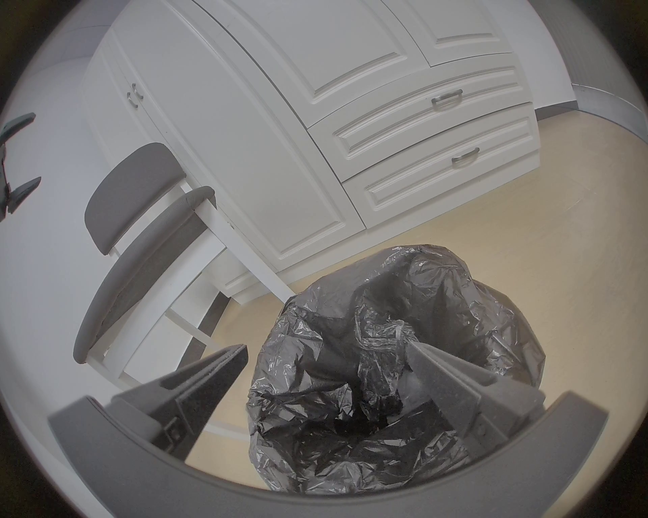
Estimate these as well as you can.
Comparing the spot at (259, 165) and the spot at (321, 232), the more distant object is the spot at (321, 232).
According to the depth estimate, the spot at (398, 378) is six inches from the camera.
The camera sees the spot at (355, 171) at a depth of nineteen inches.
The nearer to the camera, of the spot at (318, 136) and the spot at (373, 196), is the spot at (318, 136).
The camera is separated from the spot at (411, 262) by six inches.
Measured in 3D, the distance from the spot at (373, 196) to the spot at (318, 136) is nine inches.
